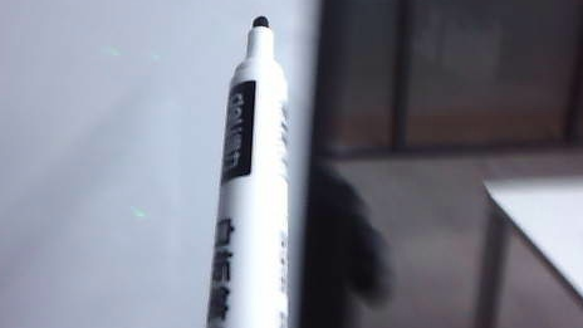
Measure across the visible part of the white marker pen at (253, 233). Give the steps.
True size ≈ 1.3 cm
Endpoints: (216, 230), (285, 237)
Size in pixels = √((285 - 216)² + (237 - 230)²) = 69 px
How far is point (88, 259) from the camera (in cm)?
31.6
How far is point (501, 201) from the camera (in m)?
1.154
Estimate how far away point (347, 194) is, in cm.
32.3
